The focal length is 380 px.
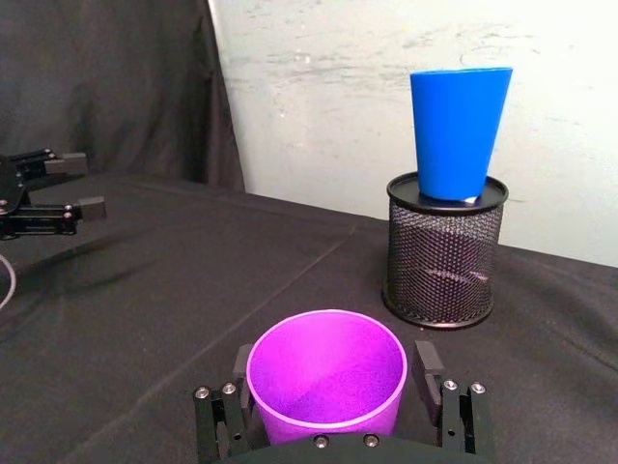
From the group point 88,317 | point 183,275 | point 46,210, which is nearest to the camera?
point 46,210

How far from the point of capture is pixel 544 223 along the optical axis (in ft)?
1.981

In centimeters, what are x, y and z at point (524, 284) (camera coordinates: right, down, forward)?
(18.5, 4.4, 32.2)

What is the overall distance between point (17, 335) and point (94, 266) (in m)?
0.113

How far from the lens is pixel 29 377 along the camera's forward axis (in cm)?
26.5

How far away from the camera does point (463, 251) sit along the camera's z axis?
0.839 feet

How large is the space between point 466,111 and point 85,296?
35.8cm

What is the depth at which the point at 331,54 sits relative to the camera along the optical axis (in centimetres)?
72.3

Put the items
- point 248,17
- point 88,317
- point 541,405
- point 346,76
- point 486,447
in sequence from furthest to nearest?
point 248,17
point 346,76
point 88,317
point 541,405
point 486,447

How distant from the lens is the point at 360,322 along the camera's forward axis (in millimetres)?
157

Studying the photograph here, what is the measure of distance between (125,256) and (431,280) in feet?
1.099

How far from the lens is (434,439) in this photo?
20.2 cm

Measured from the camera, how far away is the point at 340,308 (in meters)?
0.313

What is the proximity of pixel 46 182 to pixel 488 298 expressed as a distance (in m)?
0.761

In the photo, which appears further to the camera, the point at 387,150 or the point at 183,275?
the point at 387,150

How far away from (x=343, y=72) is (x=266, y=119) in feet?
0.780

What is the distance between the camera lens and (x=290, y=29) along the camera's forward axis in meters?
0.759

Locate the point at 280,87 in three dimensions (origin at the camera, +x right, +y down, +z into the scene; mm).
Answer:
(-60, -317, 829)

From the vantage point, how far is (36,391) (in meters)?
0.252

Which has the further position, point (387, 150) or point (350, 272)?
point (387, 150)

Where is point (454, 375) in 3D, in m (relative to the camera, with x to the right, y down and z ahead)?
(0.093, 0.091, 0.240)

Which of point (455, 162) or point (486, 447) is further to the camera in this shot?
point (455, 162)

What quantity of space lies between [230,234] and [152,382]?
0.763 feet
